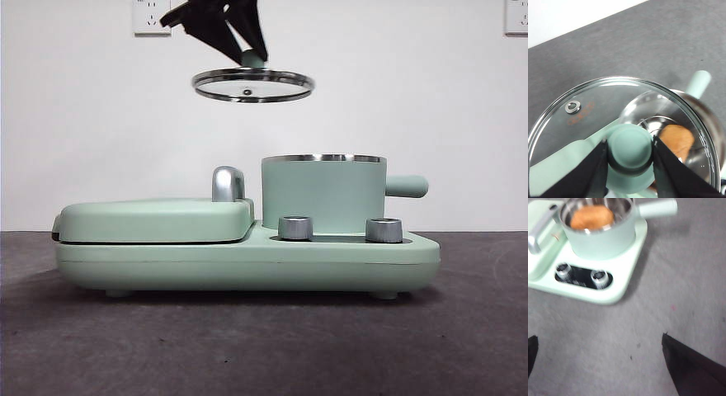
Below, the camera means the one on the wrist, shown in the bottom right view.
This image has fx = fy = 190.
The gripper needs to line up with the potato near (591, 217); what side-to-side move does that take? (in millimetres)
From here, 16 mm left.
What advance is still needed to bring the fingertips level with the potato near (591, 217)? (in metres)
Roughly 0.291 m ahead of the tips.
